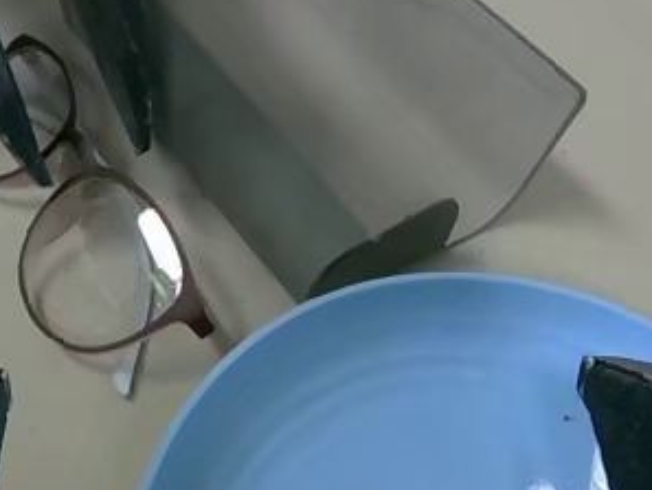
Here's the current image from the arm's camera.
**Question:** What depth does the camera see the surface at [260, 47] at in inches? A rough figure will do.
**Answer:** roughly 12 inches

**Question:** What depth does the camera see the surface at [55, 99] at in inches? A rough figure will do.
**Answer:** roughly 11 inches

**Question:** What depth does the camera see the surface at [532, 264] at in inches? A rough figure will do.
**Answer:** roughly 11 inches

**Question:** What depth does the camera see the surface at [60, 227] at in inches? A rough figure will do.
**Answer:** roughly 10 inches

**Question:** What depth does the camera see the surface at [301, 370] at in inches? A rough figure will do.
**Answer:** roughly 9 inches

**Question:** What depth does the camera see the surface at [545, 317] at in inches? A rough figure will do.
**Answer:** roughly 9 inches

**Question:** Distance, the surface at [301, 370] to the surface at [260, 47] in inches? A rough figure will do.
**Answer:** roughly 5 inches

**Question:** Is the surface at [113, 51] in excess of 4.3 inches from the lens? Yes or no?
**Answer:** yes

